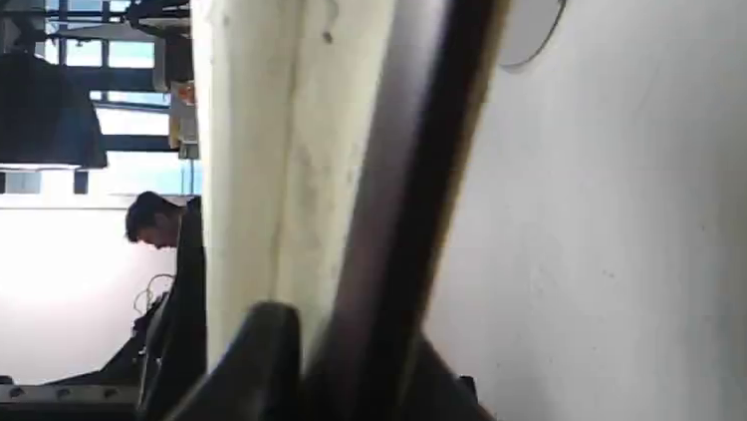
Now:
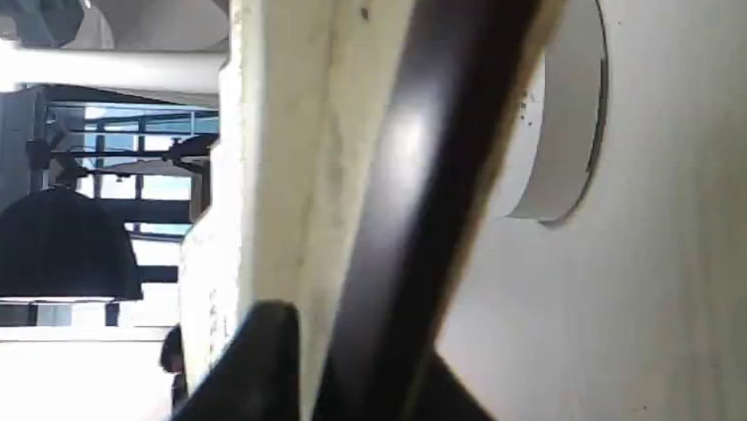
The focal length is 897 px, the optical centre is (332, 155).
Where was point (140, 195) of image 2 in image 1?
[107, 62]
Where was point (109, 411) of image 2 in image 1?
[78, 276]
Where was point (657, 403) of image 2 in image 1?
[635, 270]
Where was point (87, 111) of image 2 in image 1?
out of view
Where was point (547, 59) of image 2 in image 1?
out of view
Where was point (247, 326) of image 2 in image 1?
on the gripper
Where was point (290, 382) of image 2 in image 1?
on the gripper
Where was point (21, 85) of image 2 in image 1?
out of view
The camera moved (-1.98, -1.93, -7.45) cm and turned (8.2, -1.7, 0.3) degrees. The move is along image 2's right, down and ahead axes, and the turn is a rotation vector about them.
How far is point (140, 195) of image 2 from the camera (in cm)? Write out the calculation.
Same point in image 1: (107, 62)
Lens distortion: small
With the camera's turn undone = (107, 62) rotated by (-8.2, 1.7, -0.3) degrees = (136, 192)
Disparity in x = 136 − 140 = -4 px, too small to triangulate
Depth ≈ 495.6 cm
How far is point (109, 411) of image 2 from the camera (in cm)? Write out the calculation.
Same point in image 1: (78, 276)
Lens distortion: small
With the camera's turn undone = (78, 276) rotated by (-8.2, 1.7, -0.3) degrees = (100, 410)
Disparity in x = 100 − 109 = -9 px, too small to triangulate
Depth ≈ 420.1 cm
